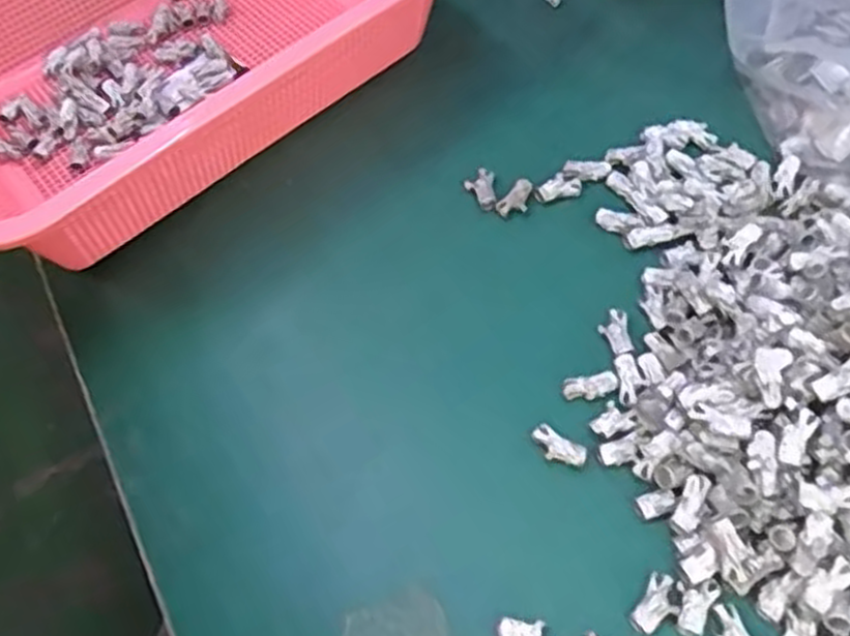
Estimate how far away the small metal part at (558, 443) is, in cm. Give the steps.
Edges: (531, 433), (584, 464)
Real span ≈ 2.6 cm
Span in the image = sqrt((584 - 531)^2 + (464 - 433)^2) = 61 px
Focal length ≈ 790 px
Distance = focal length * real span / span in the image = 790 * 2.6 / 61 = 33.7 cm
